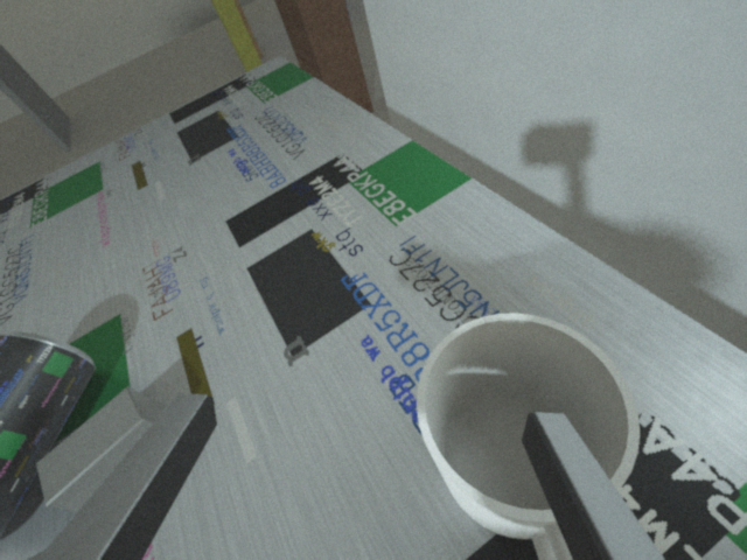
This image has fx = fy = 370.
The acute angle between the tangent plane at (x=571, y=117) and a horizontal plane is 90°.
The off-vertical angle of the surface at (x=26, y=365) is 42°.
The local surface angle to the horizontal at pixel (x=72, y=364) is 90°.
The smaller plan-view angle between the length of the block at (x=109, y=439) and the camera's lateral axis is 45°.
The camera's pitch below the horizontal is 50°.
